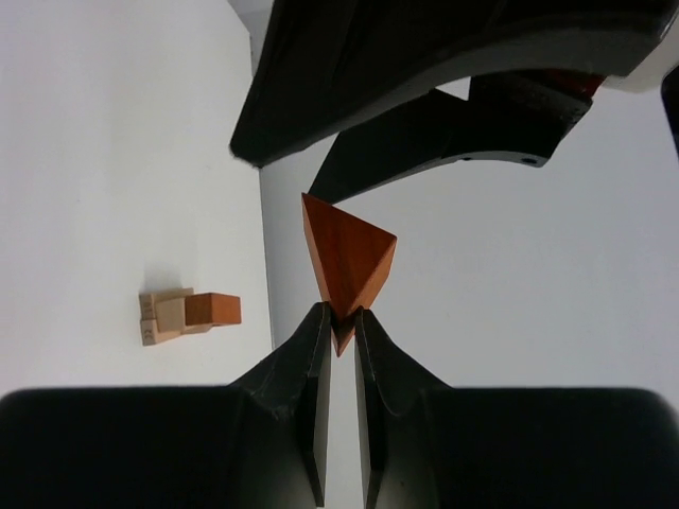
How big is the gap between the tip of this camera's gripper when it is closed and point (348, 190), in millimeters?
86

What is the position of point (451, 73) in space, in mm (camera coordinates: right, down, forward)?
(29, -52, 117)

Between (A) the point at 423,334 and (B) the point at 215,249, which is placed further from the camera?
(A) the point at 423,334

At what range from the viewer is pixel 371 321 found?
12.7 centimetres

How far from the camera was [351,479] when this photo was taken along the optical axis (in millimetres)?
726

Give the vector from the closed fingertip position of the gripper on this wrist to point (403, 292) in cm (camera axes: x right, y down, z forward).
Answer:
(10.4, 3.7, 60.1)

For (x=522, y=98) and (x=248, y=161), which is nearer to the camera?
(x=248, y=161)

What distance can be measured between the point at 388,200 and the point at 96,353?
1.809 ft

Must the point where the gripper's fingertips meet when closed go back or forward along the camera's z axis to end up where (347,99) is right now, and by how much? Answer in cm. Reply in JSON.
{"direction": "back", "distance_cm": 2.8}

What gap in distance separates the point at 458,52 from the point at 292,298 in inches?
27.43

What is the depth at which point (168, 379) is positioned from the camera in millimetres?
430

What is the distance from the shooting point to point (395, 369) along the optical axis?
90mm

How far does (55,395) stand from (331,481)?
0.80 meters

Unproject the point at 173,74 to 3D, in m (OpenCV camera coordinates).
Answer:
(-0.218, -0.232, 0.520)

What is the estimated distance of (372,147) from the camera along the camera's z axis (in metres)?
0.21

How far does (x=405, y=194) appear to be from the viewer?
77.2 cm

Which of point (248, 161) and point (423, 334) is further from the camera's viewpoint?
point (423, 334)

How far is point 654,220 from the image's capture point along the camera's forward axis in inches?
26.89

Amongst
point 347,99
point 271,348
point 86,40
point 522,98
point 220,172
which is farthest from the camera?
point 271,348

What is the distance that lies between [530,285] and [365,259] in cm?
64.4

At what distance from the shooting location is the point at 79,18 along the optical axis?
14.81 inches

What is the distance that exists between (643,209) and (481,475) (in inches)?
32.39

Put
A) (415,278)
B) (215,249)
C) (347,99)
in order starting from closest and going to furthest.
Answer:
(347,99)
(215,249)
(415,278)

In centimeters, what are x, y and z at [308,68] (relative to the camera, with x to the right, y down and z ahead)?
(-1.2, -5.7, 12.4)

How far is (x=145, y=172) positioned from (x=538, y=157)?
1.288 ft

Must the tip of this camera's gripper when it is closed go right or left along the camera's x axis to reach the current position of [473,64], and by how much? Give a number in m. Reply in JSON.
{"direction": "right", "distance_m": 0.037}

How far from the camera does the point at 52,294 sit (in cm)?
31.2
